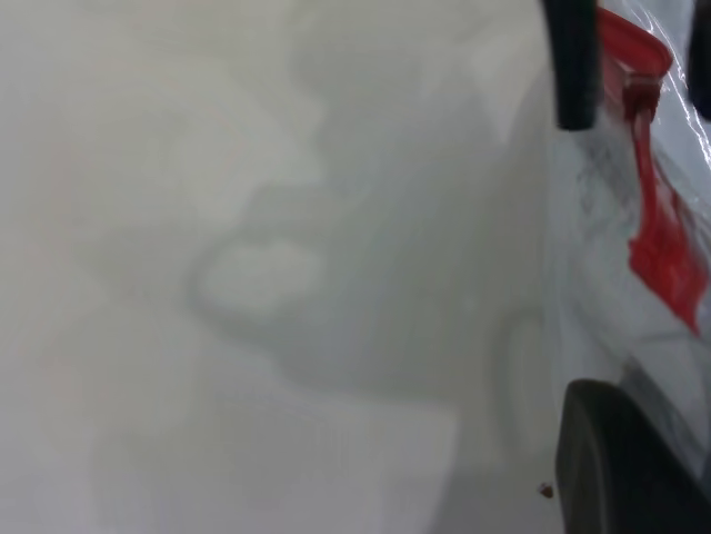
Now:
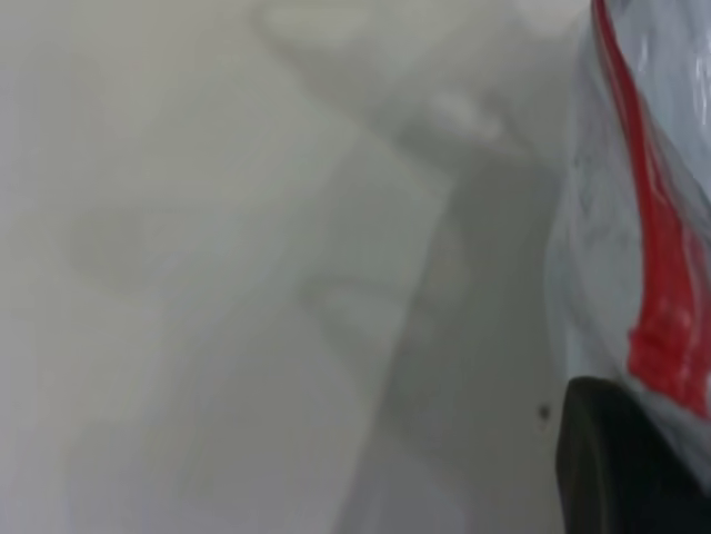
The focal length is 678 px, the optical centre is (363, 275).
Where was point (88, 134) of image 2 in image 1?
out of view
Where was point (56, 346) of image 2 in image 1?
out of view
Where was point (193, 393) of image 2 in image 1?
out of view
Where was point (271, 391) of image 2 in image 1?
out of view
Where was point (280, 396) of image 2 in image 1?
out of view
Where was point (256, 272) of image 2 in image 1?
[206, 425]
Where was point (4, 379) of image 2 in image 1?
out of view
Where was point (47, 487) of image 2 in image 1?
out of view
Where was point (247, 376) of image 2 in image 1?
out of view
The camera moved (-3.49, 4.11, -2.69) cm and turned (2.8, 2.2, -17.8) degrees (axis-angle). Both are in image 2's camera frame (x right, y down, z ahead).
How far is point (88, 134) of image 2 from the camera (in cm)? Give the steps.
Match in image 1: out of view, so can't triangulate
Estimated depth ≈ 26.1 cm
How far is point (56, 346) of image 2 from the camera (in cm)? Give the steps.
Match in image 1: out of view, so can't triangulate
Estimated depth ≈ 21.2 cm
